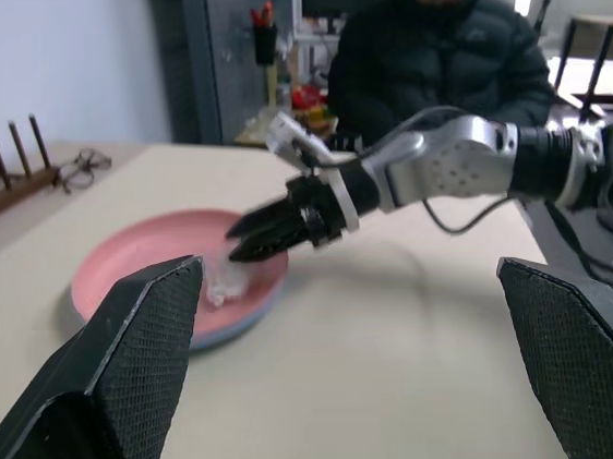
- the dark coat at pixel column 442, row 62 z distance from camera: 97.6 centimeters.
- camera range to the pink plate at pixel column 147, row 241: 45.4 centimeters.
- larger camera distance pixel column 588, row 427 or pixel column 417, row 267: Pixel column 417, row 267.
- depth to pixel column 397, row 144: 37.1 centimeters.
